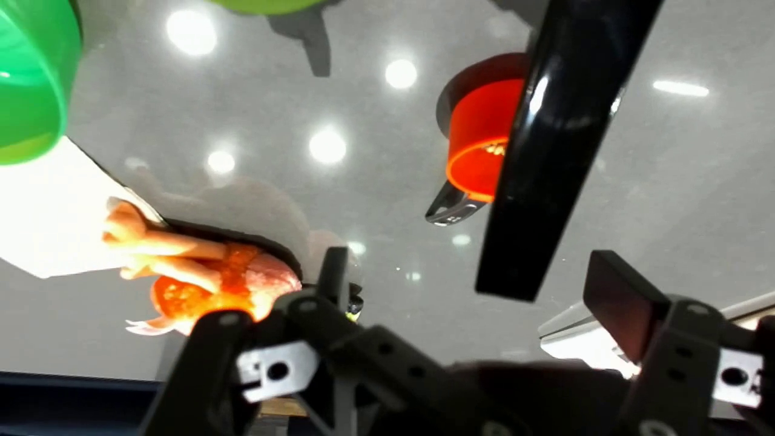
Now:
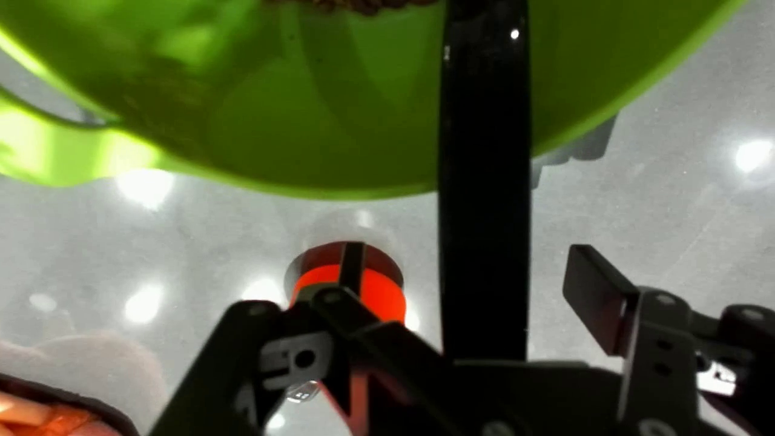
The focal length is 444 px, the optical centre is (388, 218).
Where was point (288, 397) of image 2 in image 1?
[434, 222]
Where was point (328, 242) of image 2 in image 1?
[488, 57]
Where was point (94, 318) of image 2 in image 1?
[250, 163]
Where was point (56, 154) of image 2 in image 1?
out of view
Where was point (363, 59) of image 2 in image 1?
out of view
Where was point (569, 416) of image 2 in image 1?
on the gripper
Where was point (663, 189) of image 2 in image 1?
out of view
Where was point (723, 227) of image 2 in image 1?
out of view
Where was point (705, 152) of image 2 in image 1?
out of view
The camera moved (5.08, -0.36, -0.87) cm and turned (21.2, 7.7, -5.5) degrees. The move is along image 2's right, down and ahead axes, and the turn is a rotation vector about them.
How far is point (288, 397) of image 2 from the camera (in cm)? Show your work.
Match in image 1: (434, 222)
Lens distortion: small
With the camera's turn undone = (434, 222) rotated by (-21.2, -7.7, 5.5) degrees = (366, 396)
Parallax in x = 366 − 288 = 78 px
Pixels from centre = 366 − 388 = -22 px
Depth = (focal length × move right − pixels from centre × move ahead) ÷ parallax = (444 × 5.08 − (-22) × (-0.87)) ÷ 78 = (2255.52 − 19.14) ÷ 78 = 2236.38 ÷ 78 = 28.7 cm
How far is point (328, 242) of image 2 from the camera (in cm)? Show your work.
Match in image 1: (488, 57)
Lens distortion: small
With the camera's turn undone = (488, 57) rotated by (-21.2, -7.7, 5.5) degrees = (429, 236)
Parallax in x = 429 − 328 = 101 px
Pixels from centre = 429 − 388 = 41 px
Depth = (focal length × move right − pixels from centre × move ahead) ÷ parallax = (444 × 5.08 − 41 × (-0.87)) ÷ 101 = (2255.52 − (-35.67)) ÷ 101 = 2291.19 ÷ 101 = 22.7 cm
